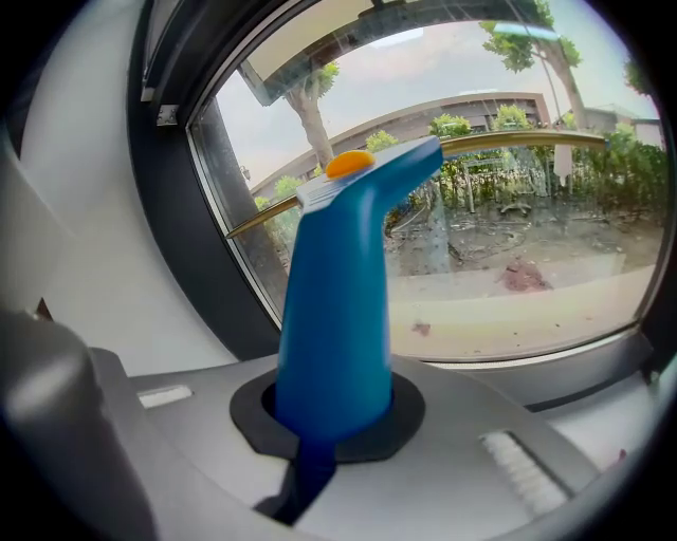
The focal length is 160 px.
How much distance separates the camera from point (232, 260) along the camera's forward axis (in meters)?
0.296

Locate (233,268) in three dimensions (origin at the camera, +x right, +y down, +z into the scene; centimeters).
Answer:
(-21.3, 0.6, 29.7)

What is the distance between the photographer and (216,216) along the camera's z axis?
267 millimetres

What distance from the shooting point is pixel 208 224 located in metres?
0.256

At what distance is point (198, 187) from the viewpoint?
0.767ft

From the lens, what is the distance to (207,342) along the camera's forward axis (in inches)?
10.38

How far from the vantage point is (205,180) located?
0.243 m

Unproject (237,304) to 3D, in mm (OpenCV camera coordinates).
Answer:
(-205, 81, 297)

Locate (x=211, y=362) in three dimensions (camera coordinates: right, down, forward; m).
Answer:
(-0.271, 0.209, 0.261)

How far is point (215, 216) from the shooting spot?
0.872 feet

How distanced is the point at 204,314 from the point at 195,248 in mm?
126

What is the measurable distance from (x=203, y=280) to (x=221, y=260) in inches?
2.10

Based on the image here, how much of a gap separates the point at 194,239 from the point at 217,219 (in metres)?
0.062

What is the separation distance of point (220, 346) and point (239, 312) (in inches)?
3.77

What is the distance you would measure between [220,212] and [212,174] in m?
0.082

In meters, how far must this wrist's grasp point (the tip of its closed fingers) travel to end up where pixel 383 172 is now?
0.107

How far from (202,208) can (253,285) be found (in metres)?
0.191

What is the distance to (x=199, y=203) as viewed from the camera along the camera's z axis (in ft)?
0.782

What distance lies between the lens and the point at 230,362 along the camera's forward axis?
0.963ft
